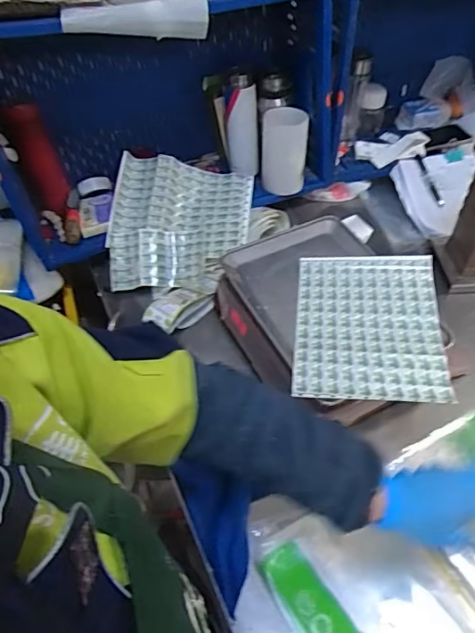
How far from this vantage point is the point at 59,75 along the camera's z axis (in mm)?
910

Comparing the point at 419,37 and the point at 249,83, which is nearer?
the point at 249,83

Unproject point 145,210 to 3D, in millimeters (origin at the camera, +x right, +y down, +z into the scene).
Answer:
(-170, -198, 940)

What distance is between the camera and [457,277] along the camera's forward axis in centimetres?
91.9

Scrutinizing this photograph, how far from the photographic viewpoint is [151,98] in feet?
3.224

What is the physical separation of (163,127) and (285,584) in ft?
2.784

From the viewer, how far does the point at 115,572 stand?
30.5 cm

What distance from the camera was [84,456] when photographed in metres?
0.311

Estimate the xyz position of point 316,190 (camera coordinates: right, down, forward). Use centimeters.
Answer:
(17.0, -27.1, 106.2)

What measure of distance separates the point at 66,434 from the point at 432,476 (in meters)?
0.359

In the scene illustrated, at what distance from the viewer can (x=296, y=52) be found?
960mm

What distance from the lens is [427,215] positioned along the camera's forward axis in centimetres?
105.4

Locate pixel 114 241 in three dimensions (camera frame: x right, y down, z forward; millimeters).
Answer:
(-218, -135, 902)

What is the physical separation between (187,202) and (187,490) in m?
0.538

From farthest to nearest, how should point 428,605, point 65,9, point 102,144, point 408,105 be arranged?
point 408,105 > point 102,144 > point 65,9 > point 428,605

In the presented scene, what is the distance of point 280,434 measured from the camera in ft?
1.517

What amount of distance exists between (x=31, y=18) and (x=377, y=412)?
2.385ft

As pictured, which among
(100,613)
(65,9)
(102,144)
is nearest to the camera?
(100,613)

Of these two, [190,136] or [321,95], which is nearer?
[321,95]

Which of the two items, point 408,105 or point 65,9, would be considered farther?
point 408,105

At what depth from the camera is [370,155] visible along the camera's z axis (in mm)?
1110

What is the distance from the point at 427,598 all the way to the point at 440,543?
0.618 feet

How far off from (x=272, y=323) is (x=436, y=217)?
52.9 centimetres
